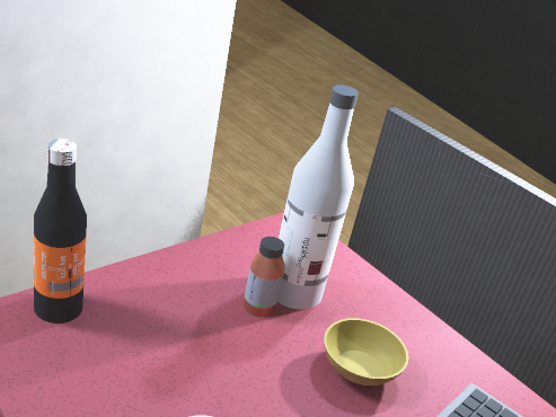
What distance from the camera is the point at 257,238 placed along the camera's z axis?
1.109 metres

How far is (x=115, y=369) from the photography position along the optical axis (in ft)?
2.733

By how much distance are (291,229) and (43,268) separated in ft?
1.011

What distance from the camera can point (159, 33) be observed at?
45.46 inches

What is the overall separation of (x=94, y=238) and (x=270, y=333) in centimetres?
48.7

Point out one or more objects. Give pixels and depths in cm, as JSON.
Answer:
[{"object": "bottle", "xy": [60, 239], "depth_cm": 81.0}, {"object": "bowl", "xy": [364, 352], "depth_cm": 93.4}]

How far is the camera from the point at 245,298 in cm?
96.1

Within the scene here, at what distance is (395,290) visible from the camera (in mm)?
1064

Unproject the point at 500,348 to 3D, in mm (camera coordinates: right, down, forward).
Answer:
(346, 220, 1181)

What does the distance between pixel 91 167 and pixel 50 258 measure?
40.4 centimetres

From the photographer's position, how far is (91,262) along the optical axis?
4.319 feet

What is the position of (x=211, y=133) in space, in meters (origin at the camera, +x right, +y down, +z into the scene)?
(-0.122, -0.138, 1.345)

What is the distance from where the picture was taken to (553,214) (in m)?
1.060

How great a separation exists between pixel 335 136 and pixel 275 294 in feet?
0.722

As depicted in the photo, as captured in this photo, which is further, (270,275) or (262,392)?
(270,275)

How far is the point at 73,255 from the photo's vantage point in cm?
83.2
